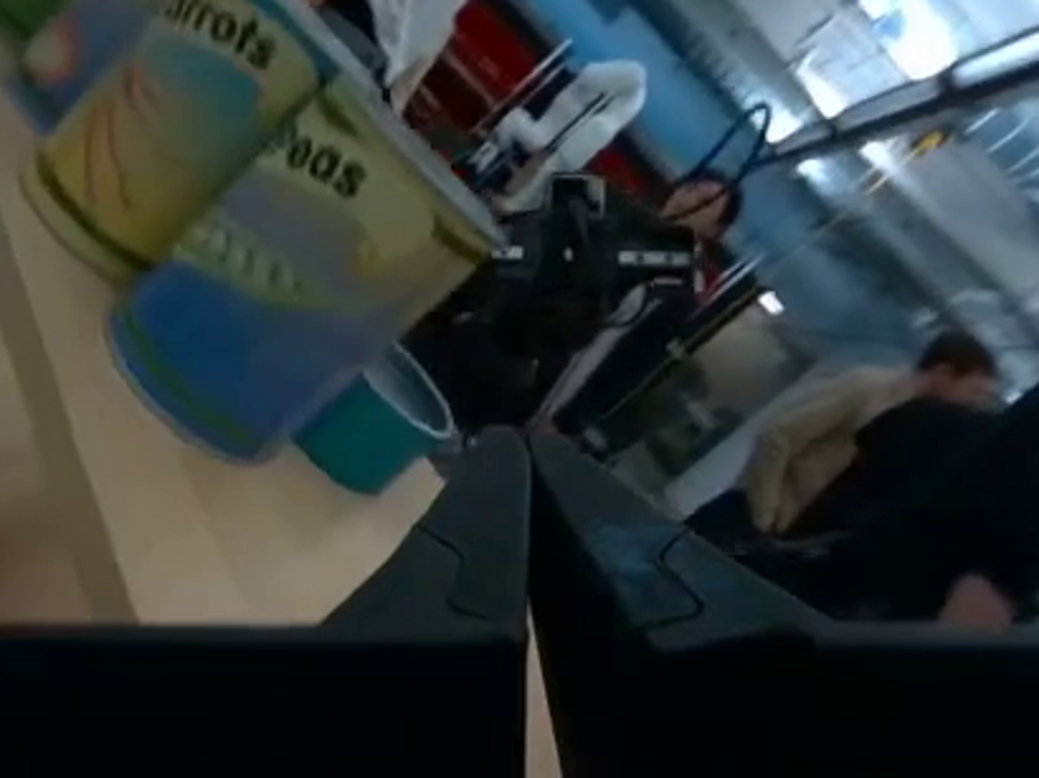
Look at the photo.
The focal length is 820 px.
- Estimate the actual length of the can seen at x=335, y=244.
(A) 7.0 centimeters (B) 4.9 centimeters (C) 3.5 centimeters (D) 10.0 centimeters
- D
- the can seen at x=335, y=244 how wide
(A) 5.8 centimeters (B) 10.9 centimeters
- A
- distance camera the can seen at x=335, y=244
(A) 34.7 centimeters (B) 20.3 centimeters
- B
